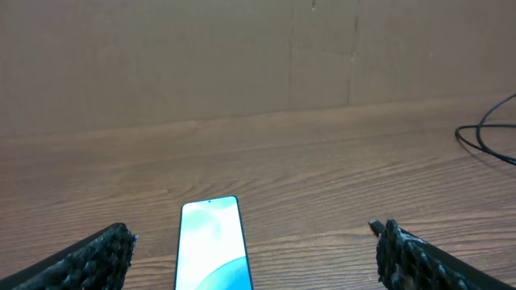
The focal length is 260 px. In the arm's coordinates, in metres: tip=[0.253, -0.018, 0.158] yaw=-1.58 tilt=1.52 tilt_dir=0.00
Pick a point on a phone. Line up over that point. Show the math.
Phone: pixel (212, 264)
Going straight down, the gripper lands: below the picture
Offset right in the picture ≈ -0.053 m
Offset up in the picture ≈ 0.109 m
Picture right, in the arm's axes = (cos(yaw), sin(yaw)) = (cos(-1.58), sin(-1.58)) = (-0.009, -1.000)
Picture up, in the arm's axes = (-sin(yaw), cos(yaw)) = (1.000, -0.009)
Move = offset right · picture right + offset up · picture up = -0.053 · (-0.009, -1.000) + 0.109 · (1.000, -0.009) = (0.109, 0.052) m
Goal = tip + move = (0.253, -0.018) + (0.109, 0.052) = (0.362, 0.034) m
Distance to move = √(0.109² + 0.052²) = 0.121 m
Lined up before the move (within 0.02 m)? 0.121 ≥ 0.02, so no
